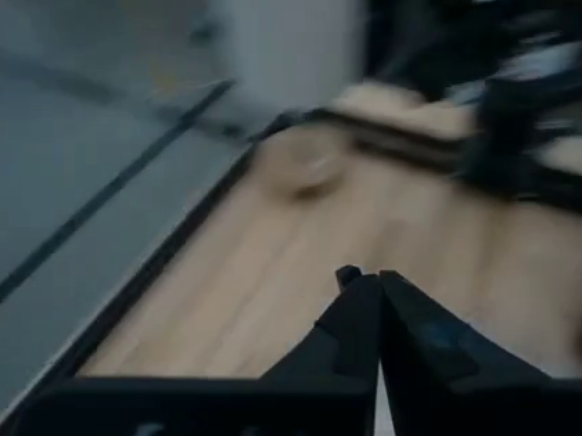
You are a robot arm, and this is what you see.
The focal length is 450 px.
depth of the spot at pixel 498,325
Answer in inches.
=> ~20 in
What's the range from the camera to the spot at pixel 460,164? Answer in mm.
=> ~690 mm
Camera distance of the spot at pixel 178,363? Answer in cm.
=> ~54 cm
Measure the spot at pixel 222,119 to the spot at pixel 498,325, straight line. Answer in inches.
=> ~79 in
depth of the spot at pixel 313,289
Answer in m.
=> ~0.58 m
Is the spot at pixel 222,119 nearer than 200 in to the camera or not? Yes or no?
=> yes
